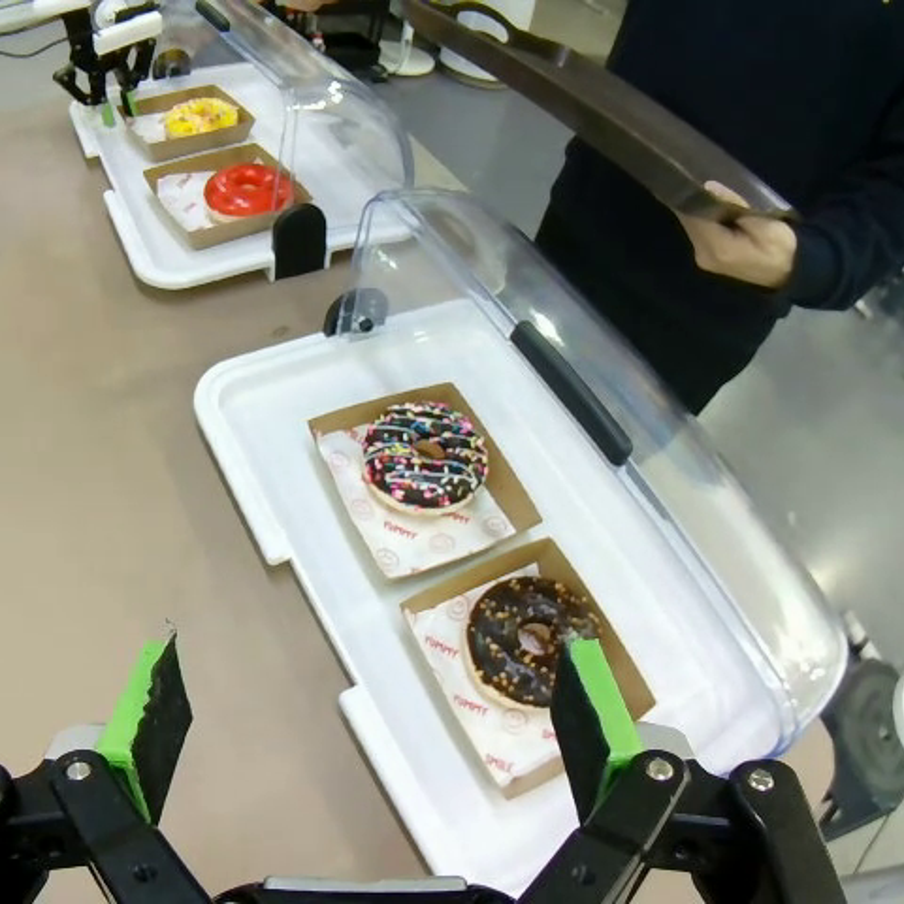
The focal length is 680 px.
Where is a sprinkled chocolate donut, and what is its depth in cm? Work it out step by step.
Location: (422, 451)
Edge pixels: (364, 457), (486, 457)
Span in pixels = 486 − 364 = 122 px
Physical span ≈ 9.1 cm
Distance from the camera = focal length × physical span ÷ span in pixels = 680 × 9.1 ÷ 122 = 50.7 cm
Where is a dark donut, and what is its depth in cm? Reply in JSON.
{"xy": [524, 613], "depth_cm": 44.0}
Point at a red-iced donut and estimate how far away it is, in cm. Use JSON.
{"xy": [238, 189], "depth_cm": 66.4}
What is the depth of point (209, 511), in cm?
49.3
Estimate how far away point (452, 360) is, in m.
0.593
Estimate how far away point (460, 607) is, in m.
0.458
